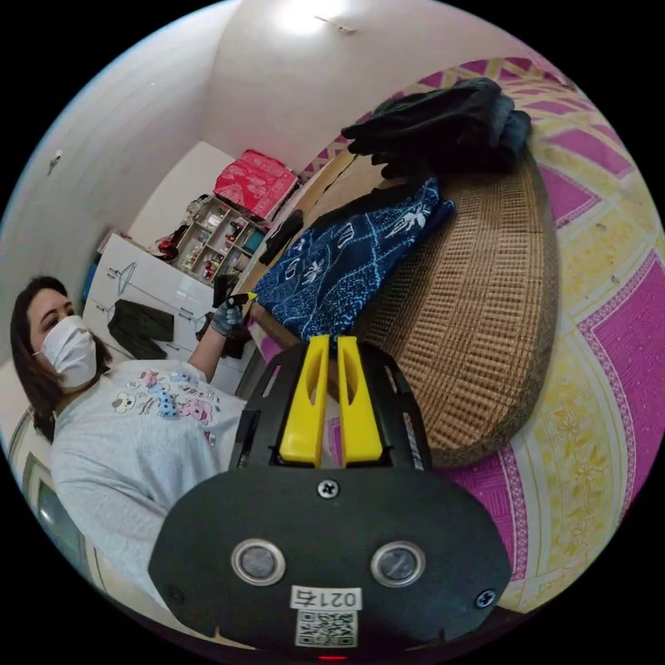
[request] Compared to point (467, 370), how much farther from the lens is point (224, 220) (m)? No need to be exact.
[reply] 2.4
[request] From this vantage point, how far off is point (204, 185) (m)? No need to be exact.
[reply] 2.3
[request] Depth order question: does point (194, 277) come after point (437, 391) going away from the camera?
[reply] Yes.
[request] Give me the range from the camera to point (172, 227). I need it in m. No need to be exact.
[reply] 2.3
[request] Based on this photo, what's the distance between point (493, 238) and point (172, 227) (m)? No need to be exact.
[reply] 3.9
